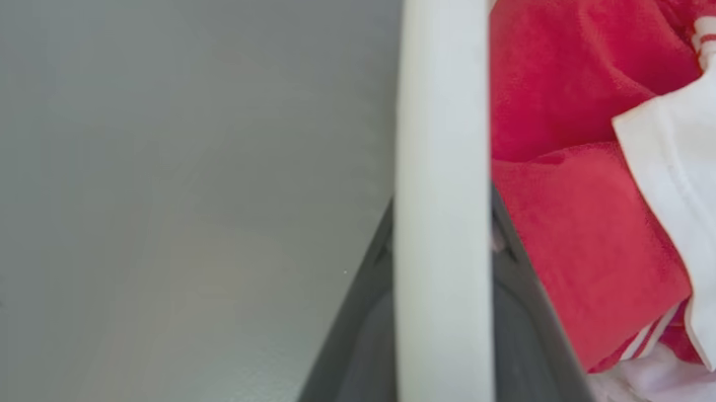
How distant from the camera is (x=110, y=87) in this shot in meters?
0.190

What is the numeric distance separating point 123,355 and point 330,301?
0.080m

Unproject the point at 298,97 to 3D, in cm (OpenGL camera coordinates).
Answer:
(-2.3, 4.1, -20.0)

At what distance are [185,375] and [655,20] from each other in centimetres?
21.6

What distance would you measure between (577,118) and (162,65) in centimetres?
15.0

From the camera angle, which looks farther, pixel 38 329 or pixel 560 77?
pixel 38 329

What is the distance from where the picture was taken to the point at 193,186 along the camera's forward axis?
19.9 centimetres

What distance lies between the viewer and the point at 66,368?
0.202 meters

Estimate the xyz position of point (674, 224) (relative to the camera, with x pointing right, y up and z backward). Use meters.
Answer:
(0.098, -0.008, -0.143)

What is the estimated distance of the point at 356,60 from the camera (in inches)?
7.89

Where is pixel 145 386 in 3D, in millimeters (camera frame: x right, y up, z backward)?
(-81, -72, -208)

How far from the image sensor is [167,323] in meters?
0.206

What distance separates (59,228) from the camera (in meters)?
0.195

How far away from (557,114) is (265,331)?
5.61 inches

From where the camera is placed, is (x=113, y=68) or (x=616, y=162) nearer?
(x=616, y=162)

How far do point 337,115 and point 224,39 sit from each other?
0.167ft

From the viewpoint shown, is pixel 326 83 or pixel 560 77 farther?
pixel 326 83

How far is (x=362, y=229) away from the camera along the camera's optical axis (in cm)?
21.0

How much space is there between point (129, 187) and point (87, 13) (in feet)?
0.211

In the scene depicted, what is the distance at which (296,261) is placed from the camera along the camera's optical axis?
210mm

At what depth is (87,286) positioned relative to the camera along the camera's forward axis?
0.199m
